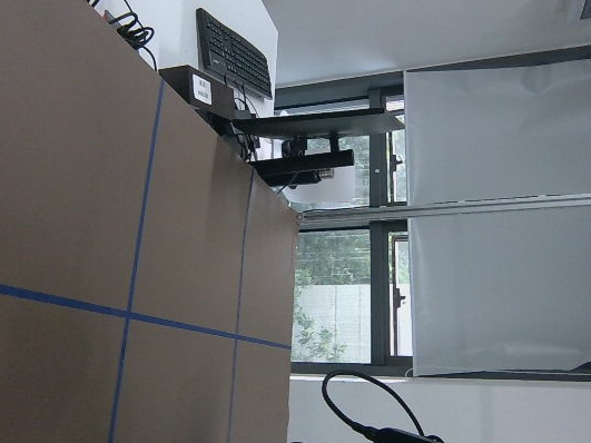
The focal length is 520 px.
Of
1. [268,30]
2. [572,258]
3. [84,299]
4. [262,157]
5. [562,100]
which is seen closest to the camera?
[84,299]

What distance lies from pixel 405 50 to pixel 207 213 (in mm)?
2211

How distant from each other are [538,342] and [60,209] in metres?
2.414

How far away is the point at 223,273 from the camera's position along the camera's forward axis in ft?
3.525

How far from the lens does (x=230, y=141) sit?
49.45 inches

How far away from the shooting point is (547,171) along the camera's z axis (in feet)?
8.881

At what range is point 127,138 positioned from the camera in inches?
30.48

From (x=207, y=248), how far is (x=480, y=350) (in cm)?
195.4

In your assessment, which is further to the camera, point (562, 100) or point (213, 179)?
point (562, 100)

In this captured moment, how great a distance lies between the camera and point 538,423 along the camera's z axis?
89.85 inches

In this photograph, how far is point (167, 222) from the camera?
34.32 inches

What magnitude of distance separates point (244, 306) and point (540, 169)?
2.147 metres

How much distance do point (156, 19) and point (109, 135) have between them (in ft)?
1.411

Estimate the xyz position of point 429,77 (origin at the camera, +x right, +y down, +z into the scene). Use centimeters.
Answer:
(77.9, -84.2, 300.3)

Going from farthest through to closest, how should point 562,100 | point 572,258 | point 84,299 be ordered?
point 562,100, point 572,258, point 84,299

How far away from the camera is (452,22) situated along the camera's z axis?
2611 mm

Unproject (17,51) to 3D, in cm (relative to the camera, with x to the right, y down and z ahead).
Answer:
(-31.3, -19.1, 58.0)

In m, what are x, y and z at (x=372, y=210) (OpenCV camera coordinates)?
(0.225, -0.031, 1.510)

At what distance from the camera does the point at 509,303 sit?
2.547 m

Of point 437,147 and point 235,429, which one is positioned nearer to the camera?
point 235,429

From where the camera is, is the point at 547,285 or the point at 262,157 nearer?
the point at 262,157

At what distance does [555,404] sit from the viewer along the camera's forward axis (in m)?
2.284

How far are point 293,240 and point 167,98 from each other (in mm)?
747
